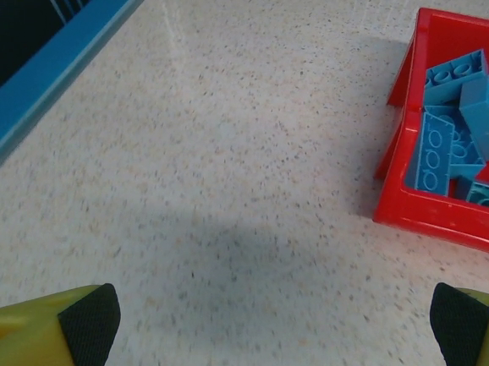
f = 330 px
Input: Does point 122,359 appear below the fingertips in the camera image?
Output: yes
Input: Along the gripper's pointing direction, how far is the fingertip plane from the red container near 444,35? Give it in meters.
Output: 0.233 meters
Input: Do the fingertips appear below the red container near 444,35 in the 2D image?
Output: yes
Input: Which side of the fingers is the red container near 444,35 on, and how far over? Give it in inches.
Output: 5.5 inches right
